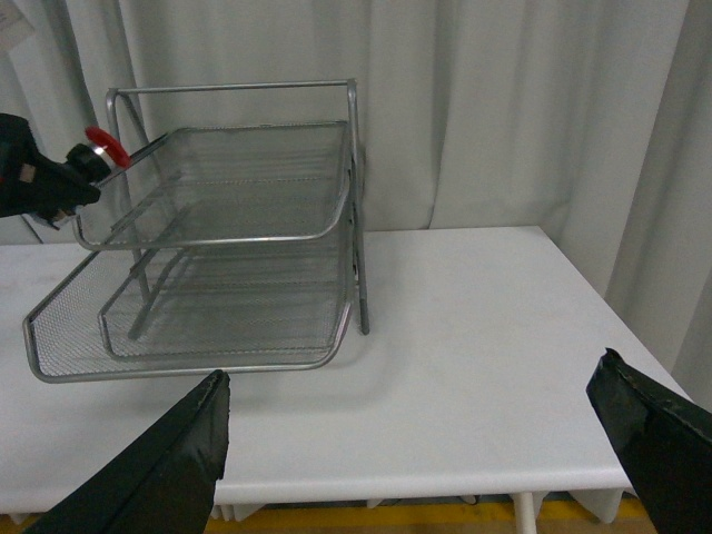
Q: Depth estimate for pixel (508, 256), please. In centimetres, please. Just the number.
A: 68.8
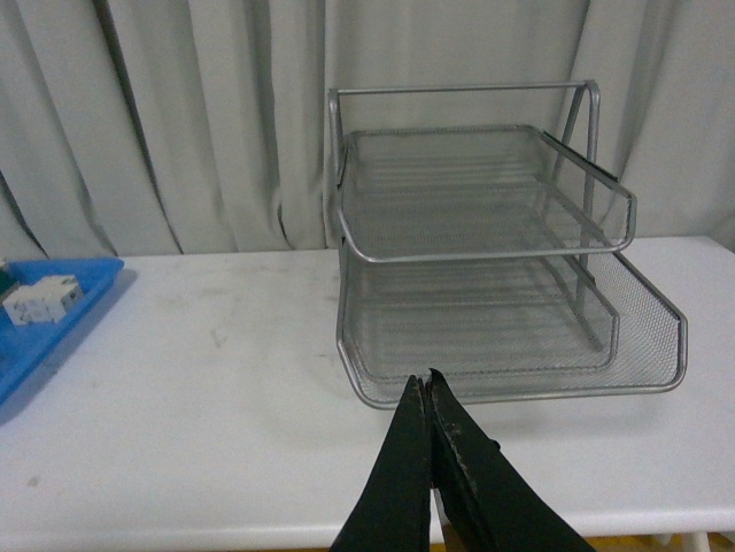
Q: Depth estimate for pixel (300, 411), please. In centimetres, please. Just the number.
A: 45.6
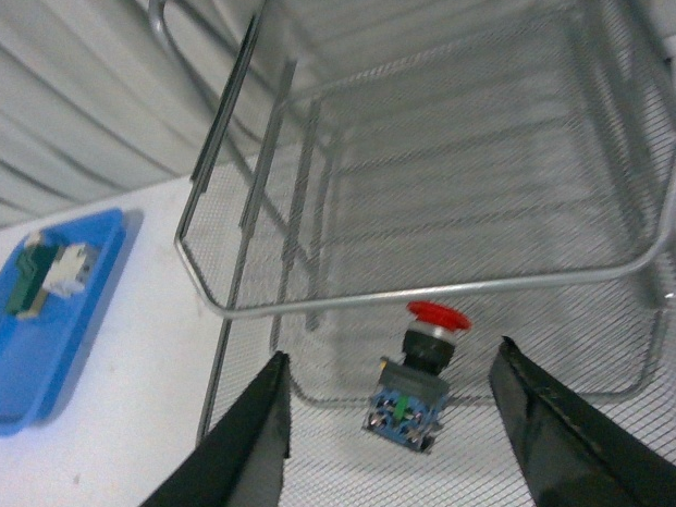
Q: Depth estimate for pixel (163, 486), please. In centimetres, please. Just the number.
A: 6.2
